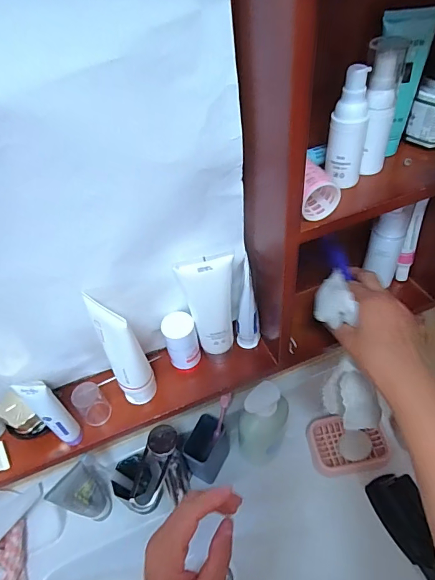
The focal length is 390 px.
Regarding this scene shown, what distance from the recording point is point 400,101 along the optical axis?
1.153 ft

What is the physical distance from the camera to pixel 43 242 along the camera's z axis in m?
0.328

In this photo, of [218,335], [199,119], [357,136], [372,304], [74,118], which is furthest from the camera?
[218,335]

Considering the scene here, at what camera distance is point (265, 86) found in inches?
11.66

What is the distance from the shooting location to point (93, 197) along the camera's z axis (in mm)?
305

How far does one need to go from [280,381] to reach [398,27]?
1.685 ft

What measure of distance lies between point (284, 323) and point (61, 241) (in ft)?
0.746

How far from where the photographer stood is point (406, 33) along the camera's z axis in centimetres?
32.0

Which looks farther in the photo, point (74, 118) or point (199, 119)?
point (199, 119)

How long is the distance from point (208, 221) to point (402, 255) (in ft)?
0.927

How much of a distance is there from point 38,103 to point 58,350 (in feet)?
0.844

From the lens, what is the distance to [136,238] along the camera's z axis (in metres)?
0.348

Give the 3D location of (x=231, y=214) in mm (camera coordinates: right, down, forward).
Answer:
(13, -73, 378)

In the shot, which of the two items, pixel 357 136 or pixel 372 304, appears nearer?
pixel 357 136

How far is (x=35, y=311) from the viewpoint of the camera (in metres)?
0.377

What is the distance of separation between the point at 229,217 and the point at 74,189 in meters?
0.147

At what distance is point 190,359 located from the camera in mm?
453

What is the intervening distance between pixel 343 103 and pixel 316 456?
21.41 inches

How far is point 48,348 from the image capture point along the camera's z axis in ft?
1.364

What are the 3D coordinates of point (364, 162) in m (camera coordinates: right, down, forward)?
(0.134, -0.116, 0.359)

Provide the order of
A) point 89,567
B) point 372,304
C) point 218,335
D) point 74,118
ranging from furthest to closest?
point 89,567 → point 218,335 → point 372,304 → point 74,118

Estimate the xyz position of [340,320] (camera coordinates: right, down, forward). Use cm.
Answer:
(12.7, 3.1, 40.7)

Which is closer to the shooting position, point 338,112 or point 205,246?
point 338,112
